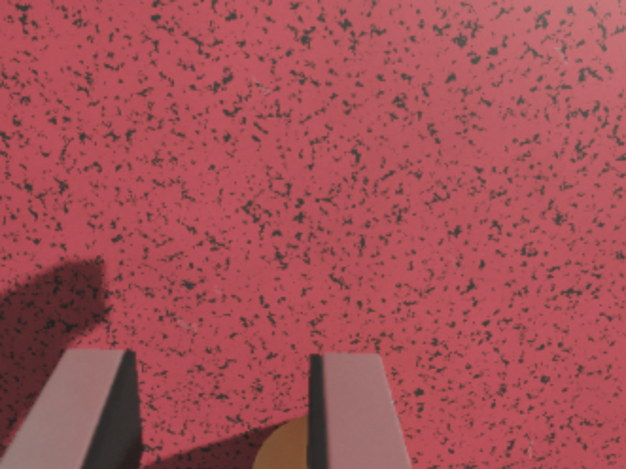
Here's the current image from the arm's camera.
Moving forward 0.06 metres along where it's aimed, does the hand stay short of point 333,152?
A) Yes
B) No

A

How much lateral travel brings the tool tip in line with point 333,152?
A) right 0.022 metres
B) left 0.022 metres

A

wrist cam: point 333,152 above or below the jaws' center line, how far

Up 0.004 metres.

